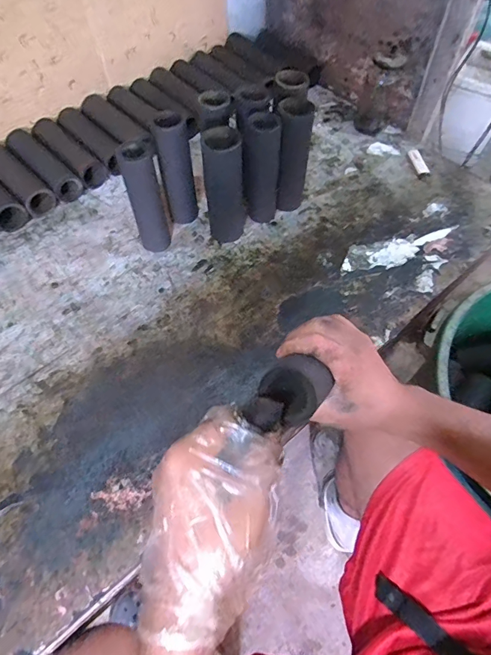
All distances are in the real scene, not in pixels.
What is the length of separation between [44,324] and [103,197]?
276 millimetres

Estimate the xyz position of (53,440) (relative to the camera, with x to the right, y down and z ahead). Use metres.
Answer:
(-0.239, 0.141, 0.501)

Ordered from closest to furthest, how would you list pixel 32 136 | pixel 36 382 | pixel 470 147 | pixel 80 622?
pixel 80 622
pixel 36 382
pixel 32 136
pixel 470 147

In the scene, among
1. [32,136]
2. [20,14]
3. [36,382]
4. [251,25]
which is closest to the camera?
[36,382]

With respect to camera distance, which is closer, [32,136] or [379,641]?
[379,641]

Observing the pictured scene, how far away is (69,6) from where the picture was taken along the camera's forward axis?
26.99 inches

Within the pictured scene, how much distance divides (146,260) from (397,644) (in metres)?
0.601

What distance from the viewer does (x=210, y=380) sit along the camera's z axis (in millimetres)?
549

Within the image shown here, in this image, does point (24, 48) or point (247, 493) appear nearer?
point (247, 493)

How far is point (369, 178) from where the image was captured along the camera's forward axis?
77.2 cm

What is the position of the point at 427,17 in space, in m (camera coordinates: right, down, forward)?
(0.301, -0.512, 0.664)

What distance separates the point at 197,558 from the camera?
22.4cm

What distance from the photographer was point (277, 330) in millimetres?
592

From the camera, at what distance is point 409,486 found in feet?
1.707

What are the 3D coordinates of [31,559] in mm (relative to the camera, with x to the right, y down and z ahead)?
(-228, 248, 429)

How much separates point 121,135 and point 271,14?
1.518 feet

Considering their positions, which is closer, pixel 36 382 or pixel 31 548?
pixel 31 548

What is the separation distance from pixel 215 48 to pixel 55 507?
959 mm

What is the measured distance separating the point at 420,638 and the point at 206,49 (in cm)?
108.5

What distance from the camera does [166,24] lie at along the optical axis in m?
0.809

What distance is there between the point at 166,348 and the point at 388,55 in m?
0.634

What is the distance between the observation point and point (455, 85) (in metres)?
0.940

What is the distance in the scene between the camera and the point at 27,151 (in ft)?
2.408
